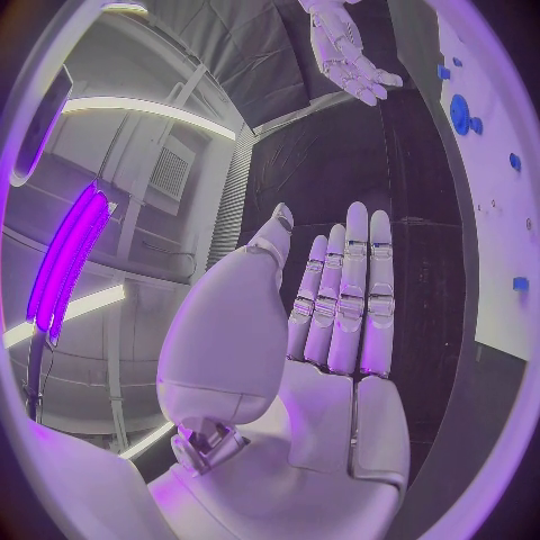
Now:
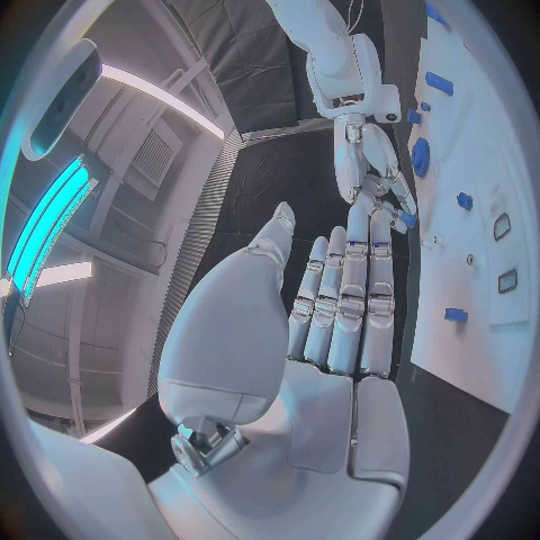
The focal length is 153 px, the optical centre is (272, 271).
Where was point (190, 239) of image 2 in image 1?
[217, 244]
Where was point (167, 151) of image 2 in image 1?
[181, 164]
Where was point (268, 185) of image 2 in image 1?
[289, 173]
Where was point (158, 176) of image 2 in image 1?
[176, 190]
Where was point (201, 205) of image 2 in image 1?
[224, 209]
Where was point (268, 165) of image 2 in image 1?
[286, 153]
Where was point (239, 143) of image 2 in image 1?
[251, 139]
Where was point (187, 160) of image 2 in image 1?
[202, 168]
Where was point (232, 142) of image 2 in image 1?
[244, 139]
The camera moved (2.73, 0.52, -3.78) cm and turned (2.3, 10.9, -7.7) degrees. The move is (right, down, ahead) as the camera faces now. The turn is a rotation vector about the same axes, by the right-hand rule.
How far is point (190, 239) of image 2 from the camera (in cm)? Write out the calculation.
Same point in image 1: (217, 244)
Lens distortion: too large to triangulate
Estimated depth ≈ 132.1 cm
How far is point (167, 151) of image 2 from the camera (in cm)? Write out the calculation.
Same point in image 1: (181, 164)
Lens distortion: too large to triangulate
Estimated depth ≈ 160.7 cm
